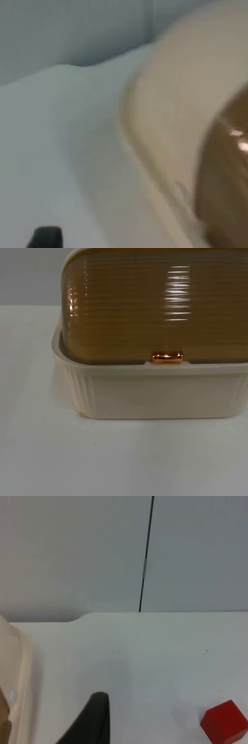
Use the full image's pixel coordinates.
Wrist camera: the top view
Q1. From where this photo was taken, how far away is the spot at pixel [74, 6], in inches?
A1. Approx. 23.3 in.

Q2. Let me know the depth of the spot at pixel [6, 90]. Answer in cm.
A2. Approx. 62.3 cm.

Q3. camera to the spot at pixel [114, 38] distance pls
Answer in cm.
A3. Approx. 66.4 cm.

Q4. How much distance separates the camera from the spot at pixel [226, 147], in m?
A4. Approx. 0.323 m.

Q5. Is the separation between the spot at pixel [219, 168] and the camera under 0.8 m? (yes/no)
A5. Yes.

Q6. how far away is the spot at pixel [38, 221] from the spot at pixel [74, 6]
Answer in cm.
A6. Approx. 25.3 cm.

